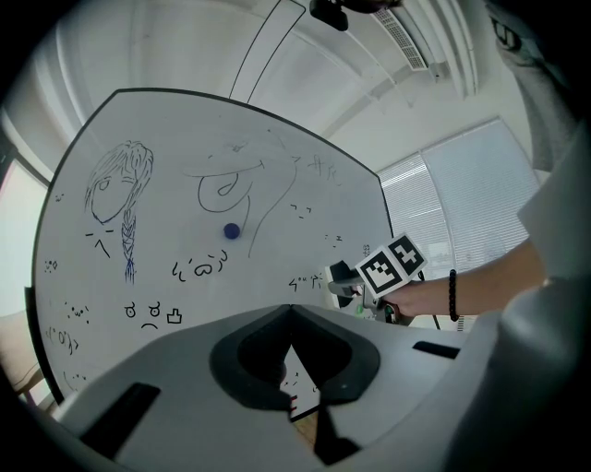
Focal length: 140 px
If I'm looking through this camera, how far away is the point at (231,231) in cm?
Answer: The camera is 24 cm from the point at (231,231).
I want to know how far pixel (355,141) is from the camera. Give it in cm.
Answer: Roughly 199 cm from the viewpoint.
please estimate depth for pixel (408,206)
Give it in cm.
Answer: Looks like 136 cm.
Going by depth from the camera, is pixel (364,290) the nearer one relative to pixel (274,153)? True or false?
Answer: True.
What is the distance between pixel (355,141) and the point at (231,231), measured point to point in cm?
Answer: Close to 263 cm.
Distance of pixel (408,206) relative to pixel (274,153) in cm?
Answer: Somewhere around 173 cm.
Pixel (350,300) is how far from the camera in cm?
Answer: 32 cm or so.
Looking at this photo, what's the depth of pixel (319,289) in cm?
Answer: It's about 32 cm away.
